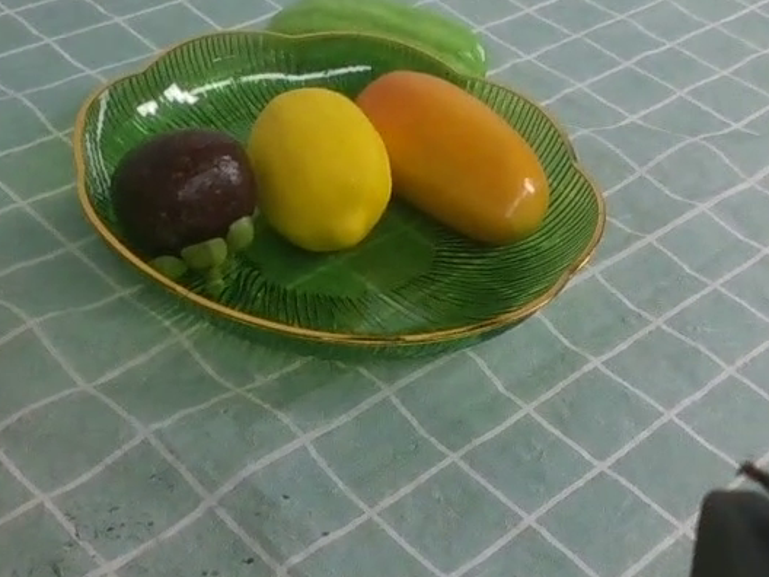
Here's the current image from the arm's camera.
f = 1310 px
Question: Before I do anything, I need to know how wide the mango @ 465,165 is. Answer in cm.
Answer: Around 5.8 cm.

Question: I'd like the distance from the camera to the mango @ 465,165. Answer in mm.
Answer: Around 596 mm.

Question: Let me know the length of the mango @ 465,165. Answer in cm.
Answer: Around 10.5 cm.

